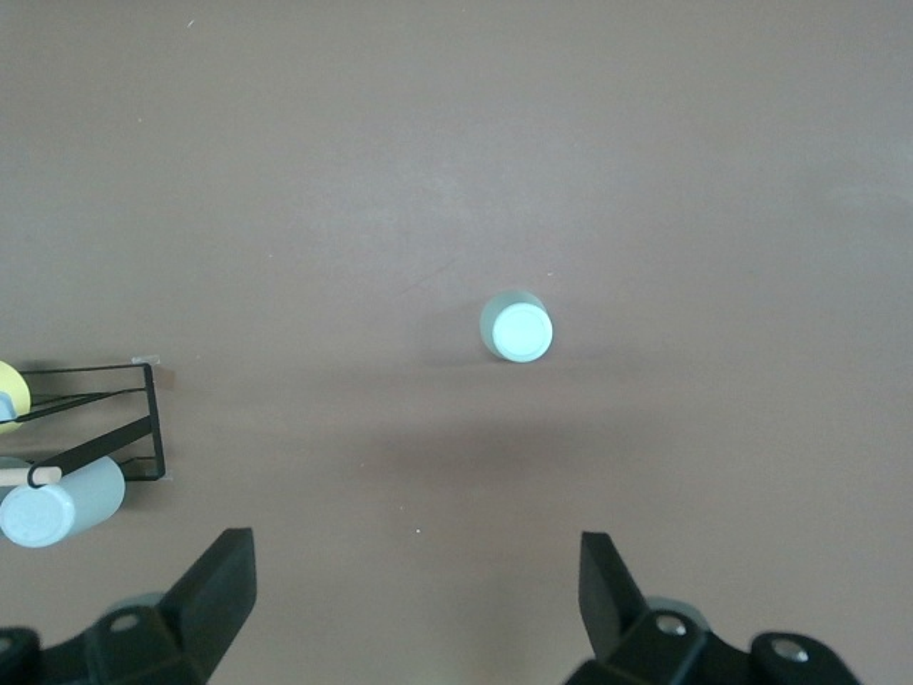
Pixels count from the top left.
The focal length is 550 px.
[request] Question for the scene: gripper goes 0.25 m ahead in its facing direction — is the light blue cup near [515, 324] still beyond it?
[A] Yes [B] No
[reply] [A] Yes
[request] To aim at the light blue cup near [515, 324], must I shift up or down in what my camera sees?
[A] up [B] down
[reply] [A] up
[request] The light blue cup near [515, 324] sideways from the fingers: how far?
[A] 0.065 m left [B] 0.065 m right
[reply] [B] 0.065 m right
